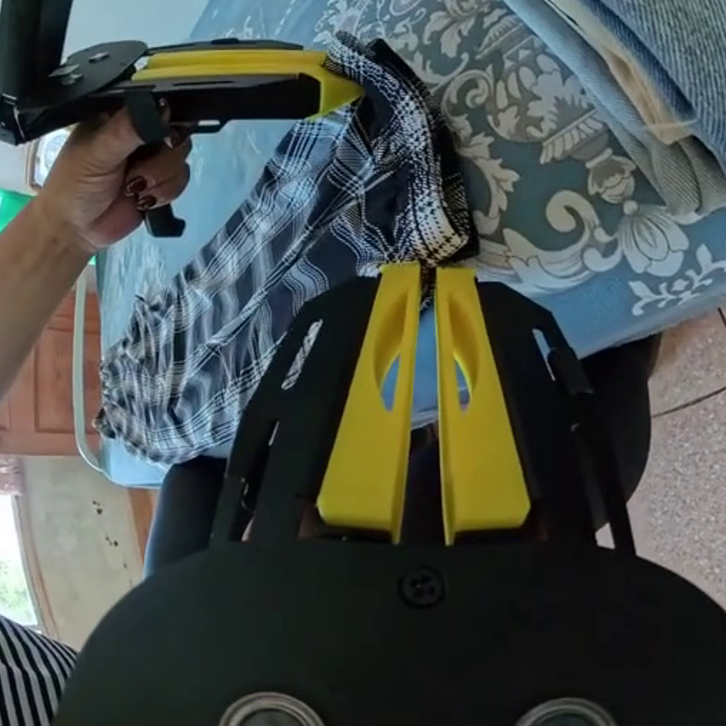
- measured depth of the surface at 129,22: 58 centimeters
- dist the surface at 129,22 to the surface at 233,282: 79 centimeters
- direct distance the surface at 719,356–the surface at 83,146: 67 centimeters
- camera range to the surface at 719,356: 41 centimeters
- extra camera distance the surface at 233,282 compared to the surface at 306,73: 18 centimeters
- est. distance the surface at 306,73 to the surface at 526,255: 12 centimeters
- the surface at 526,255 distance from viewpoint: 15 centimeters
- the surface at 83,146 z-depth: 16 centimeters
